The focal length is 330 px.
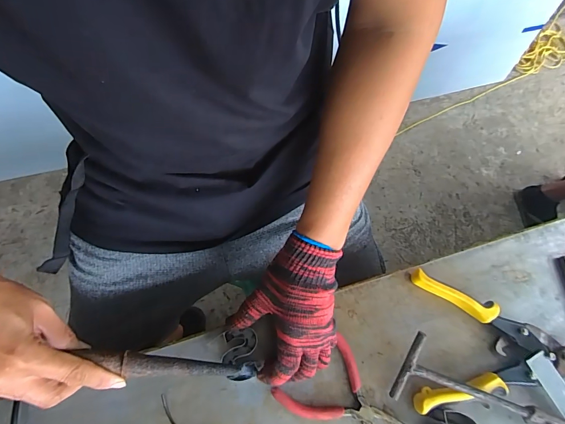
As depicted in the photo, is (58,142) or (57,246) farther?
(58,142)

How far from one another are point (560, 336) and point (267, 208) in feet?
1.337

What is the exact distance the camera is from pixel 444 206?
54.66 inches

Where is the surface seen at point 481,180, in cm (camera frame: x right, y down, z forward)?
(83.6, -13.9, 145.7)

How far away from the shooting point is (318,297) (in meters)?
0.358

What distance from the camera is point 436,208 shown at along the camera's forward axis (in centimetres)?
138.5

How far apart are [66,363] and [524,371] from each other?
494mm

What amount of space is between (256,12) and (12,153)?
1.273 m

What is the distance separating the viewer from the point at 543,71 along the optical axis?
172.4 centimetres

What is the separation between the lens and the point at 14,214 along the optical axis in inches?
45.82

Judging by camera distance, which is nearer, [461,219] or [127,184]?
[127,184]

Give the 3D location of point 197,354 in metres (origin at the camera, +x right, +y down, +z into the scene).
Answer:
(-0.101, 0.167, 0.394)

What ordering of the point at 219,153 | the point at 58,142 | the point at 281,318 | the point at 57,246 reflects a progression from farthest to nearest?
the point at 58,142
the point at 57,246
the point at 281,318
the point at 219,153

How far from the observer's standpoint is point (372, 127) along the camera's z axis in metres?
0.323

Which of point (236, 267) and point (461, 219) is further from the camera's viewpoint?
point (461, 219)

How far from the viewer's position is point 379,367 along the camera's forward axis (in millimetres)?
415

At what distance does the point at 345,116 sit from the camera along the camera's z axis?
12.88 inches

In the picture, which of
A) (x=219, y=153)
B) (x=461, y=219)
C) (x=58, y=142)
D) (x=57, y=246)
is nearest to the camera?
(x=219, y=153)

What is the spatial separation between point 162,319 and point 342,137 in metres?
0.357

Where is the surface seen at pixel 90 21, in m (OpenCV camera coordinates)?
(-0.107, -0.106, 0.174)

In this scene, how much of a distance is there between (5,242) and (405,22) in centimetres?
139.8

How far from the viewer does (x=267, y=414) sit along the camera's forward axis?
1.245 ft

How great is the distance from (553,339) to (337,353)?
0.270 metres
